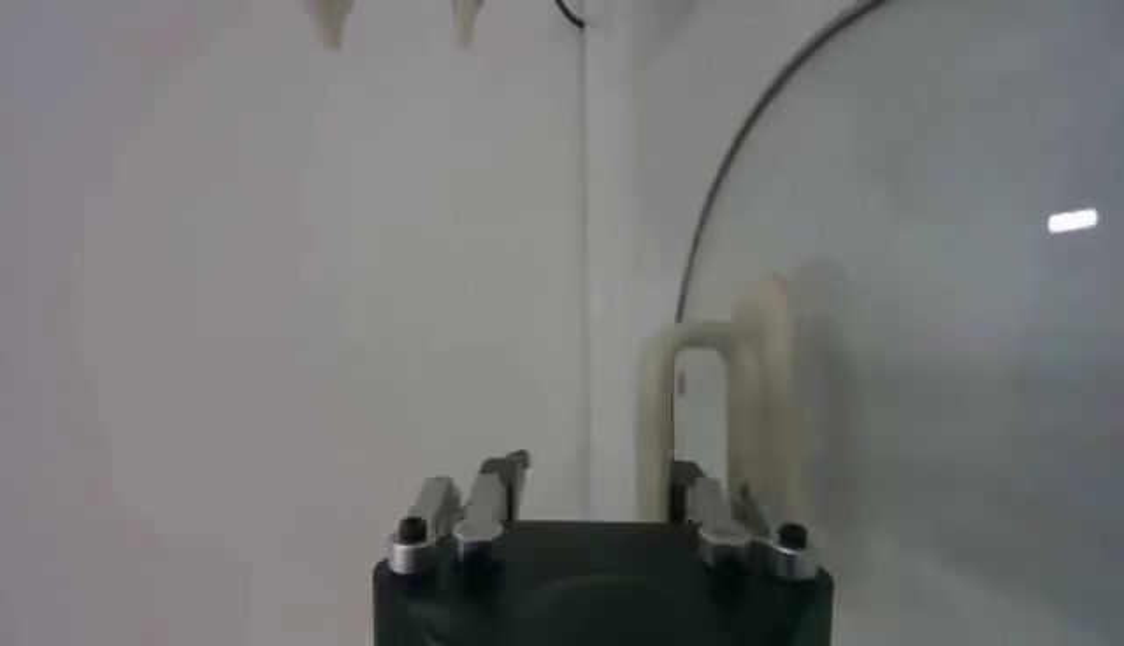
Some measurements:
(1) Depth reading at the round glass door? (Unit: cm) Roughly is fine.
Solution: 17 cm.
